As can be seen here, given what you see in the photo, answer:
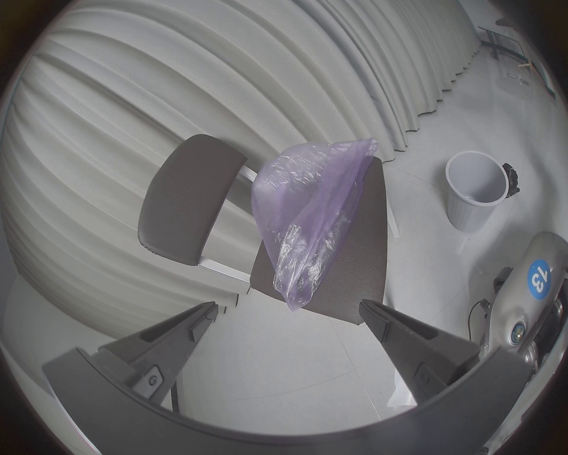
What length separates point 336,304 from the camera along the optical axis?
0.804 ft

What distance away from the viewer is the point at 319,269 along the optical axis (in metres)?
0.268

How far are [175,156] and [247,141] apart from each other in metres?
0.300

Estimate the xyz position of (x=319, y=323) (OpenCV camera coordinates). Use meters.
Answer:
(0.168, 0.456, 0.660)

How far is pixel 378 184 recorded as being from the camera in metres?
0.300

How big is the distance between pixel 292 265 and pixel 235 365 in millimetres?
1164

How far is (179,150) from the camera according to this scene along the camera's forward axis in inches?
14.42

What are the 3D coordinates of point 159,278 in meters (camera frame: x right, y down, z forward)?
(-0.812, 0.326, 0.802)

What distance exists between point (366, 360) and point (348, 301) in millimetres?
494

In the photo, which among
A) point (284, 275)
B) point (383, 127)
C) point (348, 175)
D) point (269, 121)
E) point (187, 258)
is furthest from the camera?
point (383, 127)

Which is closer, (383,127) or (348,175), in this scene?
(348,175)

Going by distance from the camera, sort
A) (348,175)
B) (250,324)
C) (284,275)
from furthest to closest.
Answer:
(250,324) → (348,175) → (284,275)

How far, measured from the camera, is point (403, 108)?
61.2 centimetres

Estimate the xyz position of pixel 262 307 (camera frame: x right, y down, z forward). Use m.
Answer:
(-0.144, 0.530, 0.955)

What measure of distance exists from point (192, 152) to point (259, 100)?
31.4cm

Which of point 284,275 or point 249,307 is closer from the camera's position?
point 284,275

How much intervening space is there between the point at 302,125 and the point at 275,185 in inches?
16.72

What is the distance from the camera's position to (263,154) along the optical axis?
2.022ft

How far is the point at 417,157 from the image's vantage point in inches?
25.39

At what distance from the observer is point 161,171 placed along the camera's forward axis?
335mm

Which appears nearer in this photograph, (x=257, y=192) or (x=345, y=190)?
(x=345, y=190)

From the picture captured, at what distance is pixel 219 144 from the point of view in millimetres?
444

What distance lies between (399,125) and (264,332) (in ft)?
4.765
